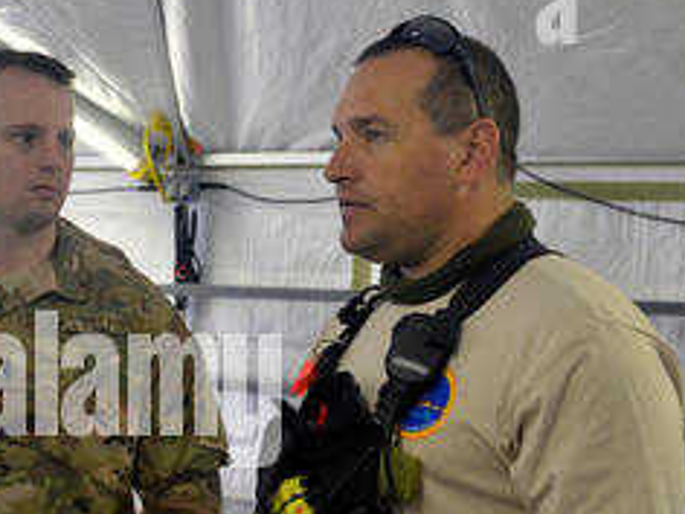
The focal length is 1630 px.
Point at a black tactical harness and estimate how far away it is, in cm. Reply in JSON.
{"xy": [358, 492], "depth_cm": 190.7}
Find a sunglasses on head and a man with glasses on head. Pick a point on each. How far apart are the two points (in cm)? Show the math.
Sunglasses on head: at (439, 45), depth ~ 190.7 cm
Man with glasses on head: at (483, 495), depth ~ 183.4 cm
Gap in the image plane ~ 52.6 cm
Depth gap = 190.7 - 183.4 = 7.3 cm
Total distance = sqrt(gap in the image plane**2 + depth gap**2) = sqrt(52.6**2 + 7.3**2) = 53.1 cm
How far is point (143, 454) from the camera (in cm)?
227.1
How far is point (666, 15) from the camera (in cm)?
285.6
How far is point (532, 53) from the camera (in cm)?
303.5
